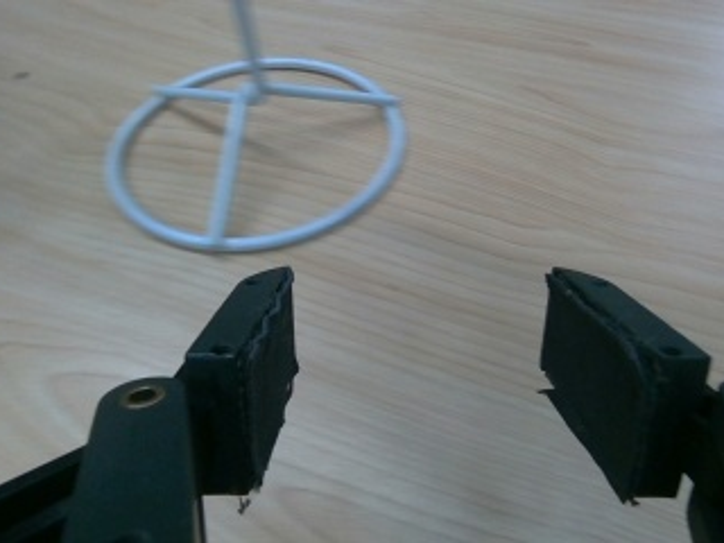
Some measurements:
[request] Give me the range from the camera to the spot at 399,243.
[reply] approximately 0.190 metres
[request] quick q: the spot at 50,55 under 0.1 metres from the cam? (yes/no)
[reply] no
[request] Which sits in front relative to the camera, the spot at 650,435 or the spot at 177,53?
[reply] the spot at 650,435
